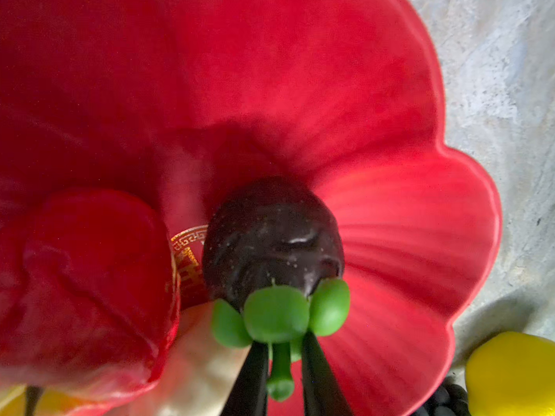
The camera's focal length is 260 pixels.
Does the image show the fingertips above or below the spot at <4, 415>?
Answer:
Above
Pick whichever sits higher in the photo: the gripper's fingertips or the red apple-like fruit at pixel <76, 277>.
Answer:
The red apple-like fruit at pixel <76, 277>
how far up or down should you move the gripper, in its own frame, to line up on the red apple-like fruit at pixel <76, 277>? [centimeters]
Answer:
Up: 3.6 cm
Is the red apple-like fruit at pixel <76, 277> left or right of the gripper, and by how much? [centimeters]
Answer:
Left: 5.6 cm
